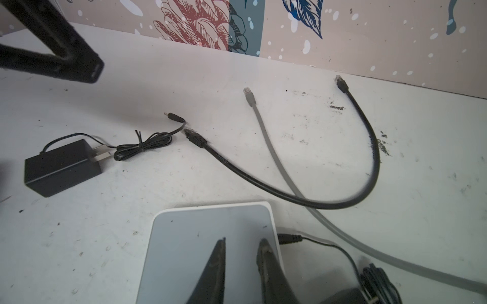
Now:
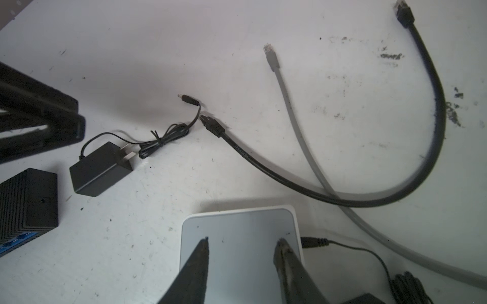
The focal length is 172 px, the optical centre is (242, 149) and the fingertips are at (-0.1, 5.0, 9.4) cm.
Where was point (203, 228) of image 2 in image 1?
[178, 223]
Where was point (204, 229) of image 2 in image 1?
[179, 223]
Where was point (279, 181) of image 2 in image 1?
[257, 185]
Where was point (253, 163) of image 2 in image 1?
[232, 169]
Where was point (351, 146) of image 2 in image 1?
[314, 163]
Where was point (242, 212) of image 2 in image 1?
[220, 207]
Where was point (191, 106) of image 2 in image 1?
[176, 123]
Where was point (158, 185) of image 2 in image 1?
[129, 188]
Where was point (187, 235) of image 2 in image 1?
[158, 230]
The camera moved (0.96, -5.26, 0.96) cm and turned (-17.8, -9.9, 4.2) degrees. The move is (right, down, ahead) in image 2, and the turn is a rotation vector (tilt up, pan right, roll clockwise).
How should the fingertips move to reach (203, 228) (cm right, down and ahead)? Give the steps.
In image 1: (178, 223)
Lens distortion: small
Without the rotation = (178, 223) rotated by (17.8, 9.9, -4.2) degrees = (217, 166)
Parallax in y = 166 - 228 = -62 px
Pixels from centre = 166 - 149 = 17 px
Depth = (focal length * move down - pixels from centre * move ahead) / parallax = (172 * (-5.26) - 17 * 0.96) / (-62) = (-904.72 - 16.32) / (-62) = -921.04 / (-62) = 14.9 cm
Right of the camera ~ -3.4 cm
Down from the camera ~ 6.5 cm
From the fingertips = (right, down, depth) - fingertips = (-3.4, 6.5, 14.9) - (-0.1, 5.0, 9.4) = (-3.3, 1.5, 5.5) cm
Would the fingertips close on that exact spot? no
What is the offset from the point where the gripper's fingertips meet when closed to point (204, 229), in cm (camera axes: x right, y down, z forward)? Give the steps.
In image 1: (179, 223)
Lens distortion: small
Without the rotation = (179, 223) rotated by (17.8, 9.9, -4.2) degrees = (218, 166)
Parallax in y = 166 - 229 = -63 px
Pixels from centre = 166 - 149 = 17 px
Depth = (focal length * move down - pixels from centre * move ahead) / parallax = (172 * (-5.26) - 17 * 0.96) / (-63) = (-904.72 - 16.32) / (-63) = -921.04 / (-63) = 14.6 cm
Right of the camera ~ -3.3 cm
Down from the camera ~ 6.4 cm
From the fingertips = (right, down, depth) - fingertips = (-3.3, 6.4, 14.6) - (-0.1, 5.0, 9.4) = (-3.2, 1.4, 5.2) cm
Would the fingertips close on that exact spot? no
